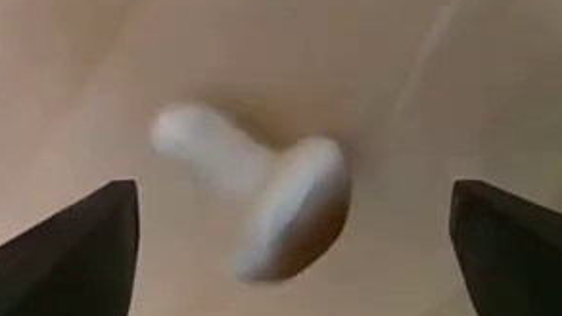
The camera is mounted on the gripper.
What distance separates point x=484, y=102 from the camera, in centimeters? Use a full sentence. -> The distance from the camera to point x=484, y=102 is 11.8 cm.
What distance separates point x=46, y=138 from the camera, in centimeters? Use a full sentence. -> The distance from the camera to point x=46, y=138 is 11.9 cm.
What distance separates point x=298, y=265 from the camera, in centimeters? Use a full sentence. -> The distance from the camera to point x=298, y=265 is 10.9 cm.
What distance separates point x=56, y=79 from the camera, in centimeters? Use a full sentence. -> The distance from the camera to point x=56, y=79 is 11.3 cm.
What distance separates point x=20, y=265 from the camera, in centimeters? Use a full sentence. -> The distance from the camera to point x=20, y=265 is 7.2 cm.
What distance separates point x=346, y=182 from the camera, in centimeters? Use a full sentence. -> The distance from the camera to point x=346, y=182 is 10.9 cm.
